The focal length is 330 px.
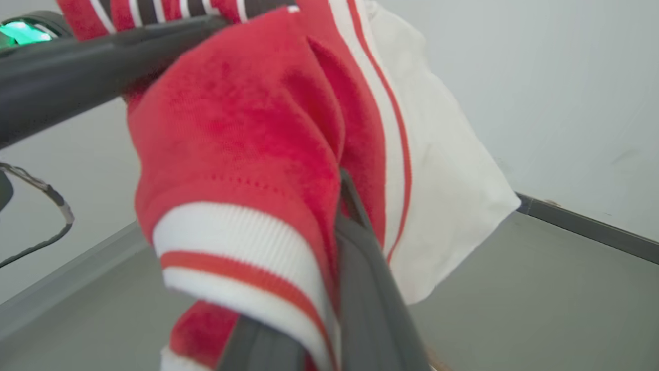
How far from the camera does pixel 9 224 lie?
0.54 metres

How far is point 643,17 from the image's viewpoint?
394 mm

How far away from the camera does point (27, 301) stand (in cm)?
60.3

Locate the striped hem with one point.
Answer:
(241,242)

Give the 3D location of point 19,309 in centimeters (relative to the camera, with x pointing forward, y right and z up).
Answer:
(59.5, -59.9, -24.2)

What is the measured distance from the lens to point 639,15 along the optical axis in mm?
395

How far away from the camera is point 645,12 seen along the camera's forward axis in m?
0.39

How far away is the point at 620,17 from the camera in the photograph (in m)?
0.41

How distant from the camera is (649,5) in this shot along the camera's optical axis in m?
0.39

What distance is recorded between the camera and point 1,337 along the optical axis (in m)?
0.57
